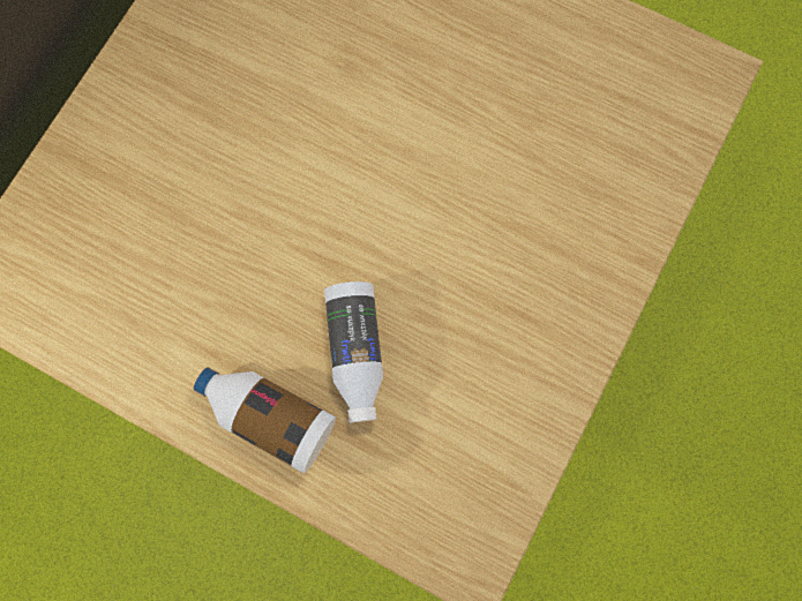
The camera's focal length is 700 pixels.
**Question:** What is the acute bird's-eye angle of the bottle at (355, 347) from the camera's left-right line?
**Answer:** 83 deg

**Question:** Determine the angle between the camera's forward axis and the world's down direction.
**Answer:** 12 deg

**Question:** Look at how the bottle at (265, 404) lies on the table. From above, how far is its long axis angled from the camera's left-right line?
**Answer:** 28 deg

